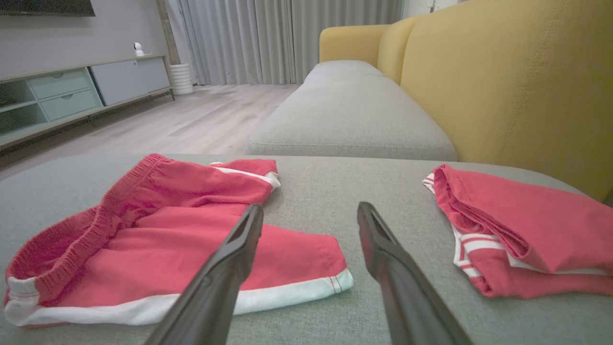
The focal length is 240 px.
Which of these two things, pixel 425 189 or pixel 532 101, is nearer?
pixel 425 189

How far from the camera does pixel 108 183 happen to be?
1.173 feet

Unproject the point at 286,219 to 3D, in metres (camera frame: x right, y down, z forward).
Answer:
(-0.023, 0.031, 0.263)

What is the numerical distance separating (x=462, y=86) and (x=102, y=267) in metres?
0.818

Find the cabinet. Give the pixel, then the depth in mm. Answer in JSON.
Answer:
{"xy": [72, 90], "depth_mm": 1690}

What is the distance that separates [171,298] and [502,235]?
0.908ft

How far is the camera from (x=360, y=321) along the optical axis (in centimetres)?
17.3

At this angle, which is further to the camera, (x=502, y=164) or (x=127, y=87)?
(x=127, y=87)

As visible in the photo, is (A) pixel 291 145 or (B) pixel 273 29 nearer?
(A) pixel 291 145

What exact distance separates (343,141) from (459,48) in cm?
45.4

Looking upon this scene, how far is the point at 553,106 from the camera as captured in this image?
0.419 metres

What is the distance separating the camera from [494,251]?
19.4cm

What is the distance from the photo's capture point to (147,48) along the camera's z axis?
8.719 ft

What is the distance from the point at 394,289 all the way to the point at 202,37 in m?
4.312

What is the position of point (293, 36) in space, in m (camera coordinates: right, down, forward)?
(-0.180, -2.145, 3.215)

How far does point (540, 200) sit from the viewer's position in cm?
23.8

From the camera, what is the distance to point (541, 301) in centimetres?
17.8

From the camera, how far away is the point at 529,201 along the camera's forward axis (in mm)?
235
